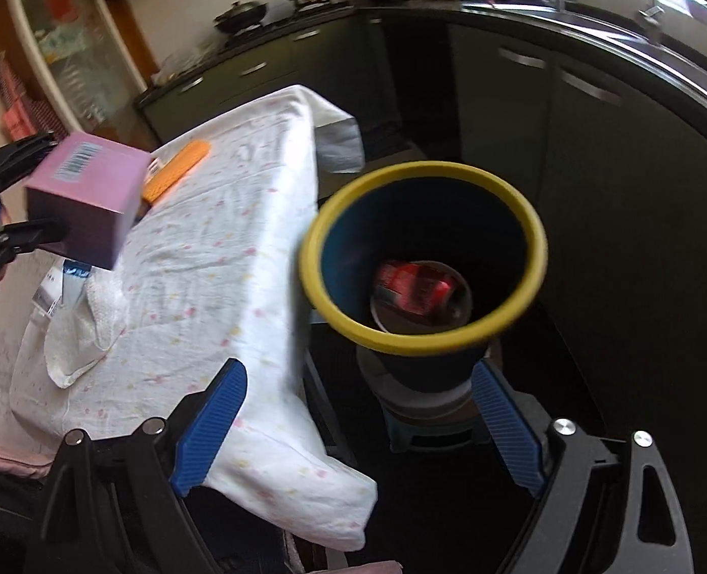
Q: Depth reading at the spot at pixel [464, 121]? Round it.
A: 0.81 m
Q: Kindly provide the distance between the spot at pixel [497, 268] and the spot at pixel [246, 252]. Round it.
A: 0.27 m
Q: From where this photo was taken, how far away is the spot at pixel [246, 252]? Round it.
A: 0.26 m
